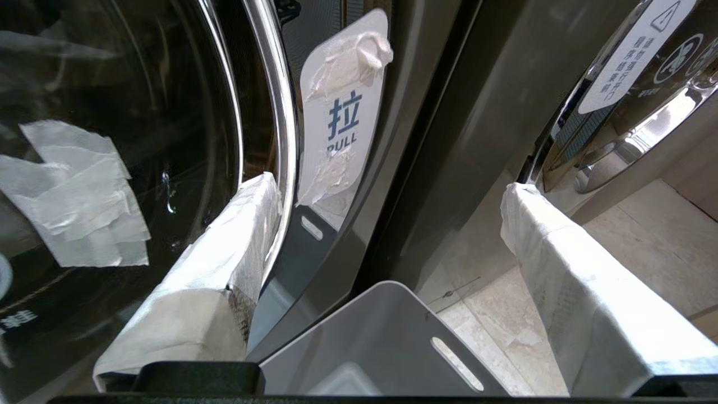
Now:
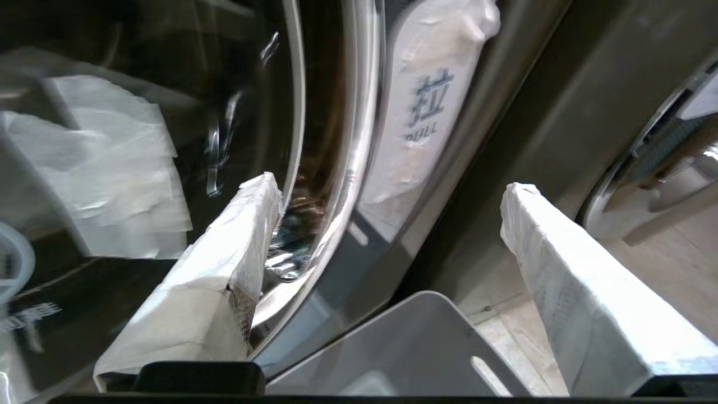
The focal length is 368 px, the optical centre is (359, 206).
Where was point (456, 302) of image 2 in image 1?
[416, 289]
